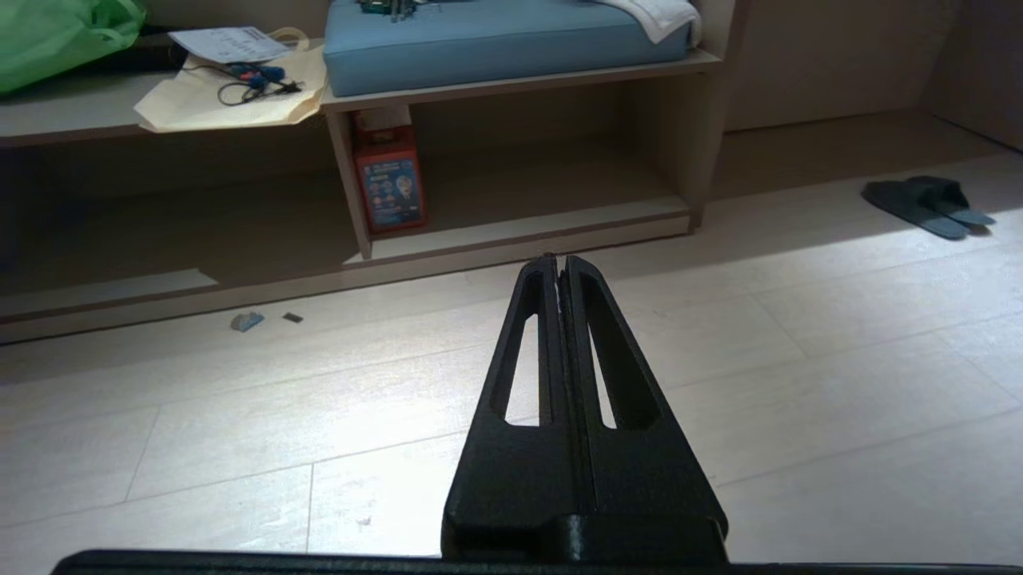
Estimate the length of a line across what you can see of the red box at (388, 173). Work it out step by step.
Real span: about 22.4 cm
Opposite edges: (381, 130), (398, 228)
Span in the image = sqrt((398 - 381)^2 + (228 - 130)^2) = 99 px
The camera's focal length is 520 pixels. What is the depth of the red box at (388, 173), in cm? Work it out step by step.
Distance = focal length * real span / span in the image = 520 * 22.4 / 99 = 117.7 cm
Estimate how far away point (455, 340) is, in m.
1.06
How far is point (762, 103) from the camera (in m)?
1.73
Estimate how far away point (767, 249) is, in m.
1.27
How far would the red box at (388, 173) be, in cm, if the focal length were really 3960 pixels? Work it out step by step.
Distance = focal length * real span / span in the image = 3960 * 22.4 / 99 = 896.0 cm
